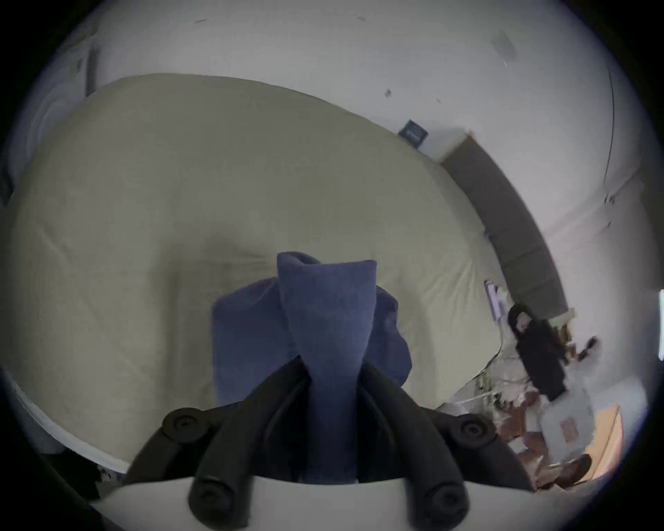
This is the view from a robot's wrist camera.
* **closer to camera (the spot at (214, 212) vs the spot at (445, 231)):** the spot at (214, 212)
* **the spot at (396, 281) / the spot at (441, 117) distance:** 114.2 cm
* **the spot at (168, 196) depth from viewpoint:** 21.5 cm
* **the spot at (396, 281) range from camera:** 36.6 cm
